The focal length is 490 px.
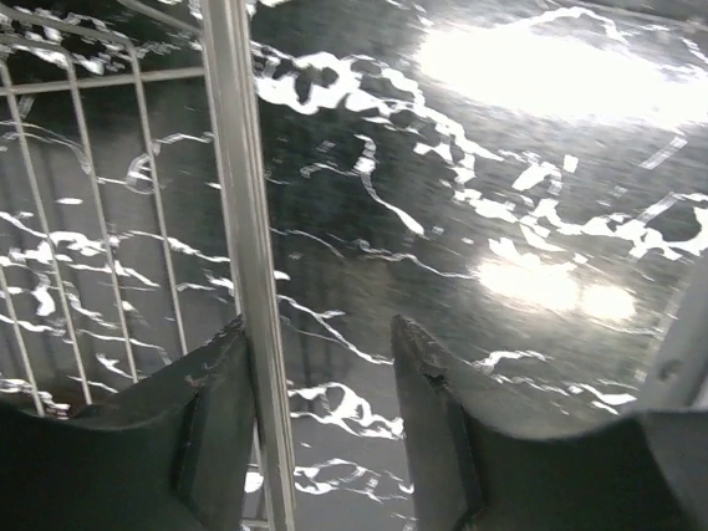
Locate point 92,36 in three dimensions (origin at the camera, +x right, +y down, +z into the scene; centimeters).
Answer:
(-11.8, -10.3, 21.2)

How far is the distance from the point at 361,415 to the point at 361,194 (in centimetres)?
11.7

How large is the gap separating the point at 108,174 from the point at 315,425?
0.547 ft

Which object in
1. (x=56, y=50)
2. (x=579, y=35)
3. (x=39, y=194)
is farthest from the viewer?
(x=39, y=194)

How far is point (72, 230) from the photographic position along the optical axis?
243mm

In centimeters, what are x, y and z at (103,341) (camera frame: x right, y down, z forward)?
(-13.8, 4.2, 26.1)

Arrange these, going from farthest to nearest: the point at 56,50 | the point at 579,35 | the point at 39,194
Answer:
1. the point at 39,194
2. the point at 56,50
3. the point at 579,35

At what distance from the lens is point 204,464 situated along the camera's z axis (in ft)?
0.26

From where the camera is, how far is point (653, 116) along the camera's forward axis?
0.20 metres

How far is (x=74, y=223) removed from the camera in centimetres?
24.2

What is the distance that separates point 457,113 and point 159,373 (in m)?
0.16

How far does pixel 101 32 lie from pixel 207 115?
0.06 metres

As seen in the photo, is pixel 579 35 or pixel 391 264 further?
pixel 391 264

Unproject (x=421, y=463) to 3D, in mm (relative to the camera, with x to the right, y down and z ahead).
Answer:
(15, 45, 110)

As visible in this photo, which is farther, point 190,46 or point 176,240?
point 176,240

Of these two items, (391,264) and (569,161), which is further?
(391,264)

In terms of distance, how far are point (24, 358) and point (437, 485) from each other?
0.894 ft

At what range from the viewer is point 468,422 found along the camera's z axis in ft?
0.25

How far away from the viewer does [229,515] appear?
0.10 metres

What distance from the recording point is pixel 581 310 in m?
0.23

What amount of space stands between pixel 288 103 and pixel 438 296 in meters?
0.11

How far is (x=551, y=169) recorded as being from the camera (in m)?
0.21

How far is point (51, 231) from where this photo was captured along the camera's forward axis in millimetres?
245
